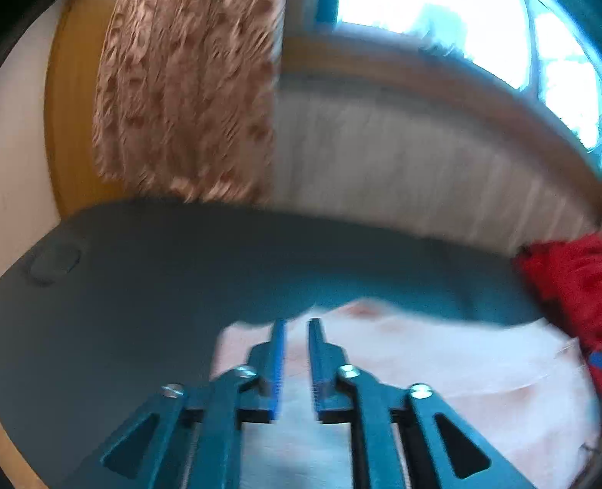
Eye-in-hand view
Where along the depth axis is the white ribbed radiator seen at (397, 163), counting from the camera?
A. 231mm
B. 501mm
B
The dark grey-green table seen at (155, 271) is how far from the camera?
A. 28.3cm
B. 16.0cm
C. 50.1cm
A
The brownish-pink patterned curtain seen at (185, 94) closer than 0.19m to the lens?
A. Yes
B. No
B
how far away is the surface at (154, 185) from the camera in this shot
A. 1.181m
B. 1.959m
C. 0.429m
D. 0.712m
C
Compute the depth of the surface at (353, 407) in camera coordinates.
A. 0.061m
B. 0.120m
A
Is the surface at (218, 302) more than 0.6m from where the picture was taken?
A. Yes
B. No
B
